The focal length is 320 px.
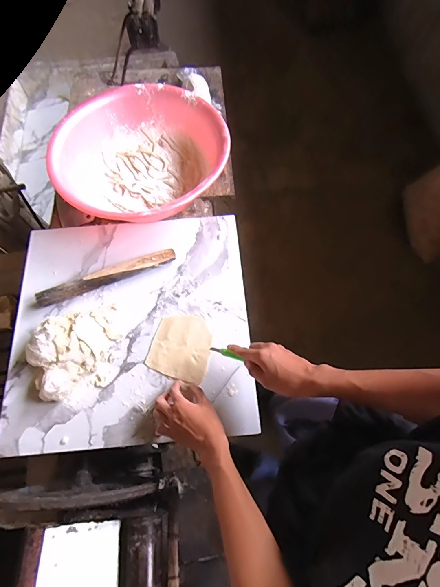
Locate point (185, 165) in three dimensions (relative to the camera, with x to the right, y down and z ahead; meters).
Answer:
(-0.090, -0.335, 0.842)

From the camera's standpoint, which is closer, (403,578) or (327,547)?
(403,578)

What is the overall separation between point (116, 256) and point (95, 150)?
30.7 centimetres

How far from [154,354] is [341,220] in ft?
5.320

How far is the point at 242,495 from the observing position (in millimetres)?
436

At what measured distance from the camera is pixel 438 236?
1.623 meters

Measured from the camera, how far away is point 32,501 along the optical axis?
1.464ft

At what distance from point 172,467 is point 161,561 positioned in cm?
45.7

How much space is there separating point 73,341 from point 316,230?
1716 mm

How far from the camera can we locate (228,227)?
0.774 m

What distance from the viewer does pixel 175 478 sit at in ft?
2.475

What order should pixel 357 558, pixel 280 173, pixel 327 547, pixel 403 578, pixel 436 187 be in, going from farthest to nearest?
pixel 280 173, pixel 436 187, pixel 327 547, pixel 357 558, pixel 403 578

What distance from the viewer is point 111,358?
25.56 inches

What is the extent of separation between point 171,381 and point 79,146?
0.615 m

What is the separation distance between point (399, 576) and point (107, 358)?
550 mm

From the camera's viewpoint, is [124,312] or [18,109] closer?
[124,312]

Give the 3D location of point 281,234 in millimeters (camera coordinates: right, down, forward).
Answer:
(392, -374, 2040)

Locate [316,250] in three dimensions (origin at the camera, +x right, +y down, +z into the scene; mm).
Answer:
(617, -273, 2059)

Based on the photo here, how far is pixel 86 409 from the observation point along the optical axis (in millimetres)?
613

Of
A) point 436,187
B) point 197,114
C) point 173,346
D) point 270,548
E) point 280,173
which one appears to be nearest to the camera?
point 270,548

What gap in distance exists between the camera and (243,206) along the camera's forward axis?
1.980m

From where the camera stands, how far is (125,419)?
1.987 ft

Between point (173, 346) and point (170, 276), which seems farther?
point (170, 276)
